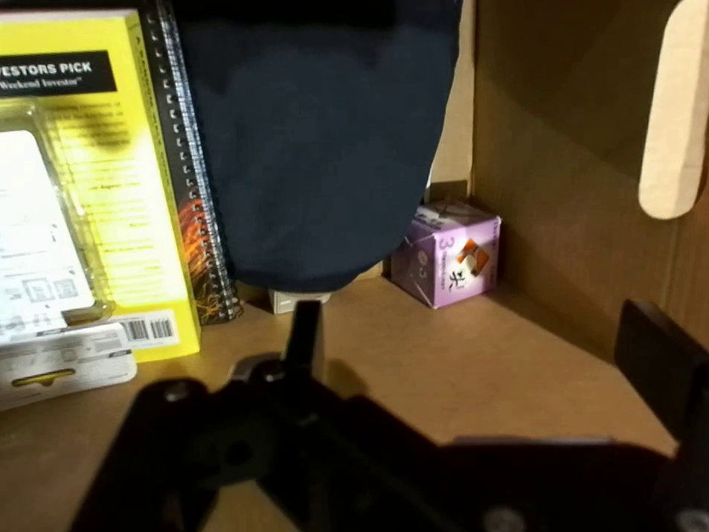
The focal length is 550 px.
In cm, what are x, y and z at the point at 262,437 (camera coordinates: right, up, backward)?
(-1.9, -3.6, -11.5)

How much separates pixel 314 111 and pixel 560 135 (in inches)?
6.20

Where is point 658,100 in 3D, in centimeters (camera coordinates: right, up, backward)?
(14.1, 7.7, -25.0)

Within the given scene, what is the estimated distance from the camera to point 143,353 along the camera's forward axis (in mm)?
353

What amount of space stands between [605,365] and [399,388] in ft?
0.410

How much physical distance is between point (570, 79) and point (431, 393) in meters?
0.205

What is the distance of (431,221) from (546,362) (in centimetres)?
13.2

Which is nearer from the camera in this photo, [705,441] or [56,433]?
[705,441]

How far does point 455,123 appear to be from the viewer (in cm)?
42.4

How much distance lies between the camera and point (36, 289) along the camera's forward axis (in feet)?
1.041

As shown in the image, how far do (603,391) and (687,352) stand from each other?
0.195 metres

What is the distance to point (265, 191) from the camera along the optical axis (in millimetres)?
361

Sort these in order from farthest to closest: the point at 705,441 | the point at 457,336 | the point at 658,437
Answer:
the point at 457,336 → the point at 658,437 → the point at 705,441

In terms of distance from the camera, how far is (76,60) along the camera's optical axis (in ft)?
0.910

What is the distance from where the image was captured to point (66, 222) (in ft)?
0.996

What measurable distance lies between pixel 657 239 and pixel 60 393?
1.164 feet

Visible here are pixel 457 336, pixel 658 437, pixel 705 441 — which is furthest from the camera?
pixel 457 336

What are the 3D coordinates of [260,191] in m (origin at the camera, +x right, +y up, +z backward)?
(-0.061, 0.049, -0.359)

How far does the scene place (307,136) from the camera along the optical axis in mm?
360

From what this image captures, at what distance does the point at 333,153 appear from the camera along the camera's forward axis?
370mm

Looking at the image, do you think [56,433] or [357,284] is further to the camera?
[357,284]

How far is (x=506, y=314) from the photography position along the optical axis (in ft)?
1.275

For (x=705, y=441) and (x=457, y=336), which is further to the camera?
(x=457, y=336)
